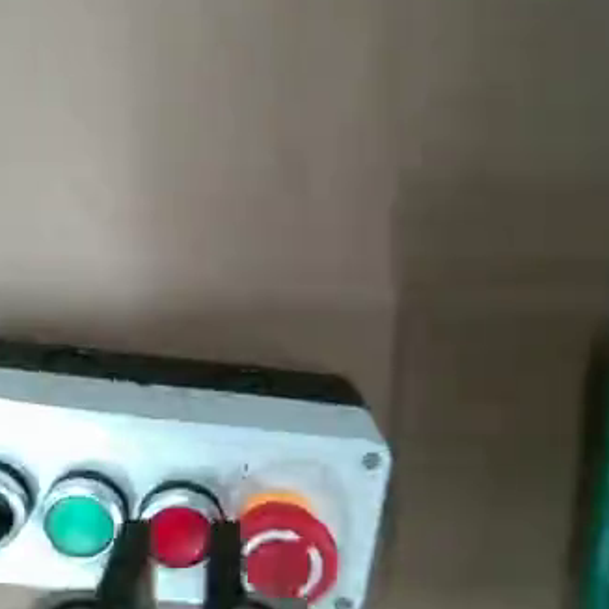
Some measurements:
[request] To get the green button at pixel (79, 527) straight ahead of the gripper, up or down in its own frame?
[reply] Down
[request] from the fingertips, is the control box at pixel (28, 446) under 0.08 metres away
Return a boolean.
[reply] False
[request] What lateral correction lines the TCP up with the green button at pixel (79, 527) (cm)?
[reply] 4.0 centimetres left
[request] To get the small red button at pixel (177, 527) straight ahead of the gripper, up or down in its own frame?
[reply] Down
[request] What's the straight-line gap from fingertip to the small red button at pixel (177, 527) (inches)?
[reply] ~3.3 inches
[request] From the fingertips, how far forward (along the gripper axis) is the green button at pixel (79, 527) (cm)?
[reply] ~8.0 centimetres
